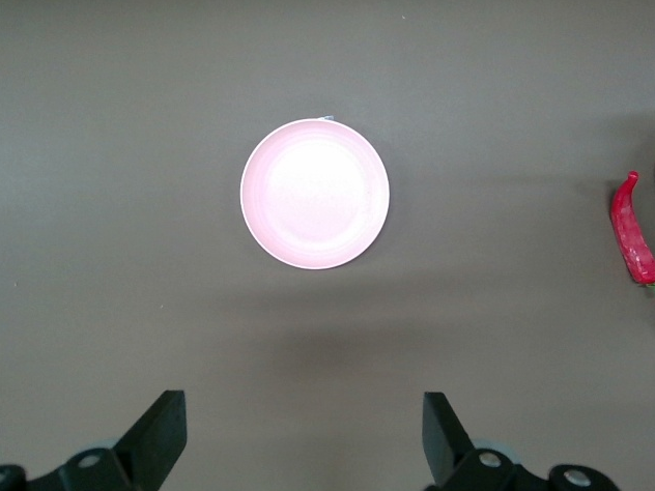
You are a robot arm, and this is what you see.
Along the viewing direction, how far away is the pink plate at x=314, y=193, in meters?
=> 0.546 m
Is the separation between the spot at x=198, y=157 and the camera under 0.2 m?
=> no
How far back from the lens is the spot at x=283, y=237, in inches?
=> 21.6 in
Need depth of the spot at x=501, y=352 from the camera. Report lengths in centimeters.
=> 56.9 cm
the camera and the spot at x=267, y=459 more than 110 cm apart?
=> no
